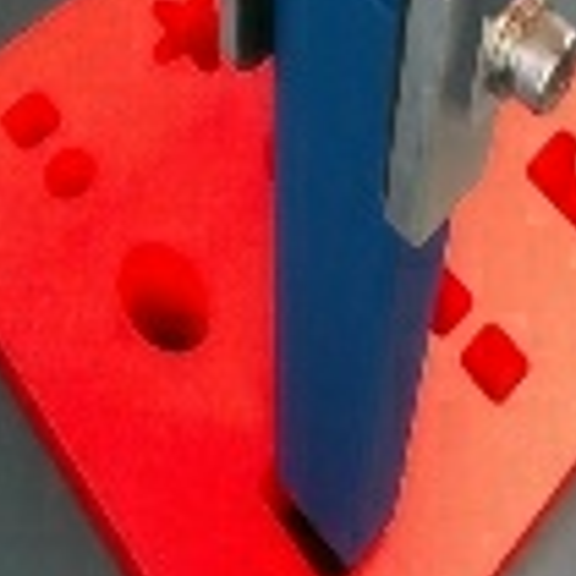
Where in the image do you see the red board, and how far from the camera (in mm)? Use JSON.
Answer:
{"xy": [101, 282], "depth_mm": 292}

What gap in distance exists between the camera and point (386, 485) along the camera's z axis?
238 mm

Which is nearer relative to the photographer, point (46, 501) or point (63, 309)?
point (63, 309)

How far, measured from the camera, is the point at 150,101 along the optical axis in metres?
0.33

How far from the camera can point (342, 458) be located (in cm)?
22.6

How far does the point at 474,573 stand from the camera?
0.26 metres

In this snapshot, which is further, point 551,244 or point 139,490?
point 551,244

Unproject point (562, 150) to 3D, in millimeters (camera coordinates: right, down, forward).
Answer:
(106, -40, 332)

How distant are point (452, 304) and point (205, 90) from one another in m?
0.11

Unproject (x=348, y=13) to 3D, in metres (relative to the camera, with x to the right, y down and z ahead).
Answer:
(0.010, -0.034, 0.141)

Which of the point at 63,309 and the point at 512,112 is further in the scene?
the point at 512,112

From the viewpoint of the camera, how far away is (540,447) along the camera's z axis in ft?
0.90

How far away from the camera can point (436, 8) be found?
11.5 cm

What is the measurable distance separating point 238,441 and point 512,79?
167mm

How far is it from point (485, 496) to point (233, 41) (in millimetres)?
154

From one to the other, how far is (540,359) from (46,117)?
19.5 centimetres

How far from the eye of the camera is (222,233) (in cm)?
30.2

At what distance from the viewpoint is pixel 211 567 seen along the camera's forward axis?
0.834 ft
